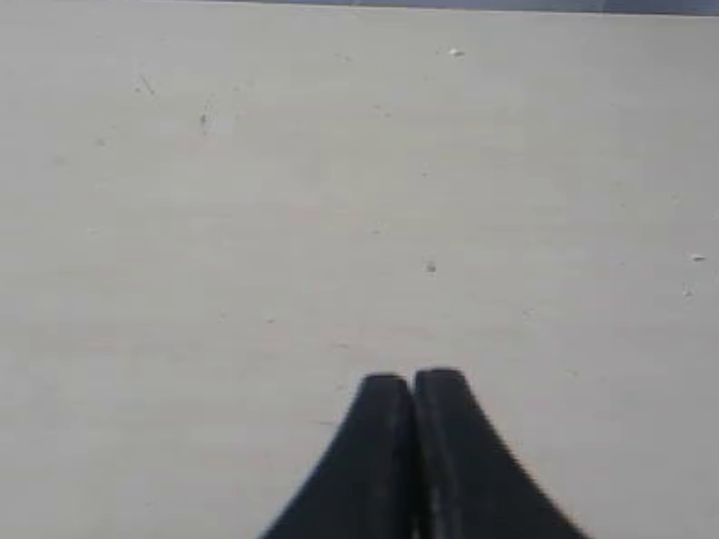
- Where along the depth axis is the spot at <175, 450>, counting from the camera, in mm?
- about 327mm
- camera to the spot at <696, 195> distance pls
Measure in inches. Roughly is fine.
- about 18in
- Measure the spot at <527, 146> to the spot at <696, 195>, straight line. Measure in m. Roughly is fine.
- about 0.09m
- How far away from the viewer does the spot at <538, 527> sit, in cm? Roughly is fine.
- about 8cm
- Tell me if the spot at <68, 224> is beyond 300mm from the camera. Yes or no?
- yes
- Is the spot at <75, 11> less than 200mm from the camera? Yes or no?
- no
